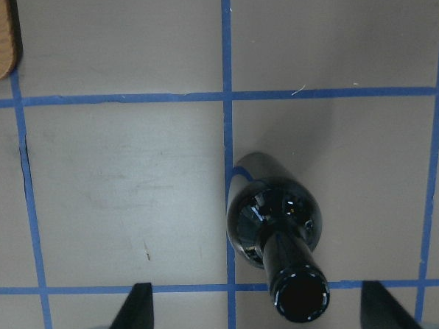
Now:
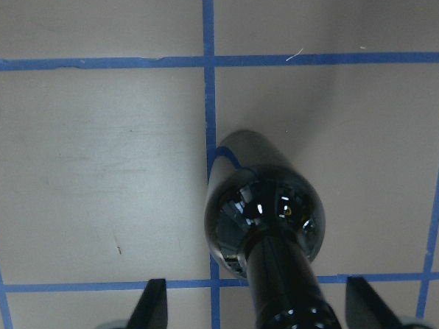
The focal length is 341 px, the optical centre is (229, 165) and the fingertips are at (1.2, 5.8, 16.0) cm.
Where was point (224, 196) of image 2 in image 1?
[242, 202]
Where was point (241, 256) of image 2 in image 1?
[257, 247]
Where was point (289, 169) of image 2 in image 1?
[293, 181]
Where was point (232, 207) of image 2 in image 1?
[249, 210]
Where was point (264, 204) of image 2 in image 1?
[274, 207]
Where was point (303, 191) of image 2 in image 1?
[304, 198]
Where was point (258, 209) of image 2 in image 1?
[270, 210]
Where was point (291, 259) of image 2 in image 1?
[294, 244]
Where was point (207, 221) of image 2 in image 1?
[230, 221]
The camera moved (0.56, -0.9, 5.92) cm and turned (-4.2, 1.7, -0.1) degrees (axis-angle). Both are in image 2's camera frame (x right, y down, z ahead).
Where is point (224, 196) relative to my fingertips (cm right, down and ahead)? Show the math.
In image 1: (242, 202)
Lens distortion: small
With the camera's turn undone = (242, 202) rotated by (4.2, -1.7, 0.1) degrees = (232, 177)
Parallax in y = 177 - 196 = -19 px
Pixels from centre = 177 - 165 = 12 px
Depth = (focal length * move down - pixels from centre * move ahead) / parallax = (341 * (-0.9) - 12 * 5.92) / (-19) = (-306.9 - 71.04) / (-19) = -377.94 / (-19) = 19.9 cm
Right of the camera = (x - centre x) * depth / focal length = (224 - 229) * 19.9 / 341 = -0.3 cm
Down from the camera = (y - centre y) * depth / focal length = (196 - 165) * 19.9 / 341 = 1.8 cm
Offset = (right, down, depth) - fingertips = (-0.3, 1.8, 19.9) - (1.2, 5.8, 16.0) = (-1.5, -4.0, 3.9) cm
Between the fingers? no
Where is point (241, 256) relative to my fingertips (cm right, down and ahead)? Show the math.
In image 1: (257, 247)
Lens distortion: small
With the camera's turn undone = (257, 247) rotated by (4.2, -1.7, 0.1) degrees = (246, 221)
Parallax in y = 221 - 256 = -35 px
Pixels from centre = 221 - 165 = 56 px
Depth = (focal length * move down - pixels from centre * move ahead) / parallax = (341 * (-0.9) - 56 * 5.92) / (-35) = (-306.9 - 331.52) / (-35) = -638.42 / (-35) = 18.2 cm
Right of the camera = (x - centre x) * depth / focal length = (241 - 229) * 18.2 / 341 = 0.6 cm
Down from the camera = (y - centre y) * depth / focal length = (256 - 165) * 18.2 / 341 = 4.9 cm
Offset = (right, down, depth) - fingertips = (0.6, 4.9, 18.2) - (1.2, 5.8, 16.0) = (-0.6, -0.9, 2.2) cm
Between the fingers? no
